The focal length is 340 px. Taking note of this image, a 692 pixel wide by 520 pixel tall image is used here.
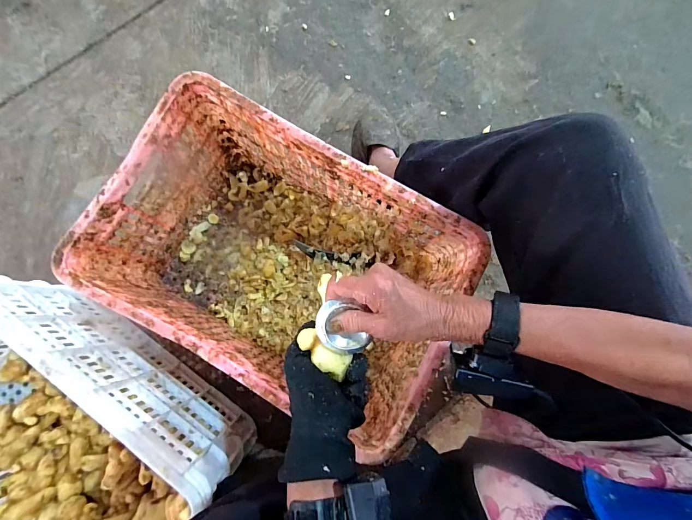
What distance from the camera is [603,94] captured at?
81.9cm

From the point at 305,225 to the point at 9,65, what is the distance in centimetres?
78.2

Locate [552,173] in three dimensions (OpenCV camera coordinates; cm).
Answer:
(20.5, -8.6, 33.8)

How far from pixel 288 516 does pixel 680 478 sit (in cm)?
32.7

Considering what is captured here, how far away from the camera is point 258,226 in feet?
2.39

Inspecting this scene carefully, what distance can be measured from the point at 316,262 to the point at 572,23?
34.43 inches

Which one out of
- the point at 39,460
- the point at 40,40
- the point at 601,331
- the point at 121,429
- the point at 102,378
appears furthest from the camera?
the point at 40,40

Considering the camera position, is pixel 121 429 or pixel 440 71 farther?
pixel 440 71

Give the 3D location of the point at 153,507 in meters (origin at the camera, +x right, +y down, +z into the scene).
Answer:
(-0.271, 0.348, 0.477)

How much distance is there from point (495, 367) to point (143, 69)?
3.074 feet

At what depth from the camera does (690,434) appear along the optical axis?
1.003 feet

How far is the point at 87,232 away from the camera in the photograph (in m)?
0.47

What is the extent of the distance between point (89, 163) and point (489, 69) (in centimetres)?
95.3

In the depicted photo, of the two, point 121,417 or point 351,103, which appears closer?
point 121,417

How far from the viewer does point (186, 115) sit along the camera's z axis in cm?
54.0

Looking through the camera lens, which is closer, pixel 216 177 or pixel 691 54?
pixel 216 177

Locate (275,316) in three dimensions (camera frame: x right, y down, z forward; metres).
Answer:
(-0.139, 0.112, 0.671)

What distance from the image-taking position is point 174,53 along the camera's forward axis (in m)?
0.80

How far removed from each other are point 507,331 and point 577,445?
15.4 centimetres

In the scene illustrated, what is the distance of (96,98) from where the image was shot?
2.547ft

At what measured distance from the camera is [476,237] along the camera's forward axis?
0.48m

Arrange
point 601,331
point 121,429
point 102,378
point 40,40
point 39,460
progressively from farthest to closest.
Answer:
point 40,40
point 39,460
point 102,378
point 121,429
point 601,331

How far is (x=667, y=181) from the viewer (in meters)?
0.78
